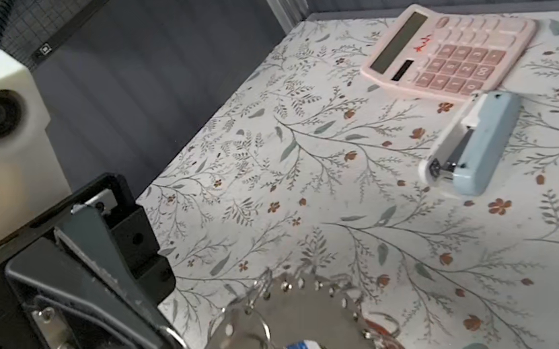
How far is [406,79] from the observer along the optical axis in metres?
0.54

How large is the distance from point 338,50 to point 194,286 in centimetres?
40.5

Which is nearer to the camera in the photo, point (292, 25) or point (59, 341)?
point (59, 341)

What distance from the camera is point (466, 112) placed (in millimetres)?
458

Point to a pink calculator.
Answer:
[449, 52]

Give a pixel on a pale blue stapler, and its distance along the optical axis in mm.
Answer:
[473, 143], 428 mm

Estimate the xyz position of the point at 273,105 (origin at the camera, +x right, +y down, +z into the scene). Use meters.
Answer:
(-0.017, -0.103, 0.713)

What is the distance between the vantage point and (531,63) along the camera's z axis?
496mm

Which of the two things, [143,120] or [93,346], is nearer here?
[93,346]

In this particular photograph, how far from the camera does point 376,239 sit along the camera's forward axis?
447 millimetres

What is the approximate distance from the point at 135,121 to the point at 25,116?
645 millimetres

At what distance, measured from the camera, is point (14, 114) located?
16.2cm

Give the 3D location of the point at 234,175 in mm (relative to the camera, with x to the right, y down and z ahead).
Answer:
(-71, 0, 641)

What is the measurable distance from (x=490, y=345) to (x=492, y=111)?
0.643 feet

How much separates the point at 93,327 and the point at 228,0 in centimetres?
75.0

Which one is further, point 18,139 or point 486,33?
point 486,33

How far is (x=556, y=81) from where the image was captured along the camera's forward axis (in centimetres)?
46.8

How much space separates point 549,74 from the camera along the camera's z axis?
47.7 cm

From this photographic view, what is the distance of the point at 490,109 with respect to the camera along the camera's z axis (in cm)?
44.4
